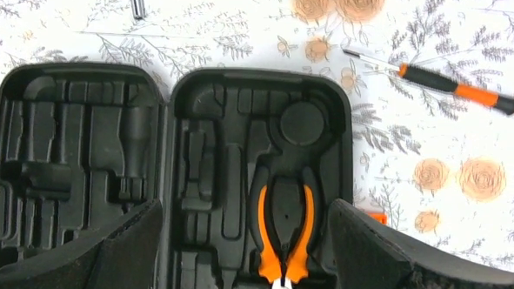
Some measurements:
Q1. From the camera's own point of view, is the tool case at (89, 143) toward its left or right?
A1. left

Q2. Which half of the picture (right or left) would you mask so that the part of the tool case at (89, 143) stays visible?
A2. right

